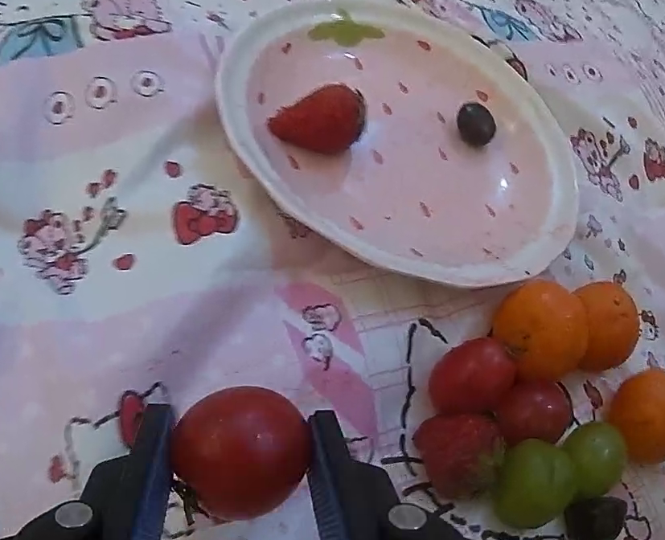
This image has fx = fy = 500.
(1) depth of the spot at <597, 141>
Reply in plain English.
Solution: Maybe 29.8 centimeters.
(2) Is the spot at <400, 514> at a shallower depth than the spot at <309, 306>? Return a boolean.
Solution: True
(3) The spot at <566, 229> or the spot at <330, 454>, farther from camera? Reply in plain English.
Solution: The spot at <566, 229>, it's more distant.
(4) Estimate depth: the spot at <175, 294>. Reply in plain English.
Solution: Close to 17.4 centimeters.
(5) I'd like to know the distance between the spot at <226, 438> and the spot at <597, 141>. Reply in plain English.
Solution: Around 31.1 centimeters, point to point.
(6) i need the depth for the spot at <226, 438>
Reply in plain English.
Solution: The camera is 10.2 centimeters from the spot at <226, 438>.
